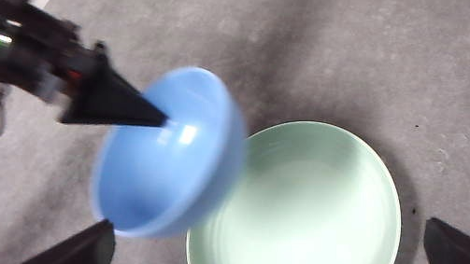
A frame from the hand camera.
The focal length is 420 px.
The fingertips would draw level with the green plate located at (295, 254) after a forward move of 20.3 centimetres.
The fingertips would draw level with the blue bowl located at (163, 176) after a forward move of 23.4 centimetres.
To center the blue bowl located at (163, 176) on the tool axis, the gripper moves 9.6 centimetres to the left and 10.3 centimetres down.
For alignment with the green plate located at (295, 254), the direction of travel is right.
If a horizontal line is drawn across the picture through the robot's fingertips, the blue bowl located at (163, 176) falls above it.
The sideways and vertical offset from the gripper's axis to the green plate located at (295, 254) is 2.3 centimetres to the right and 16.4 centimetres down.
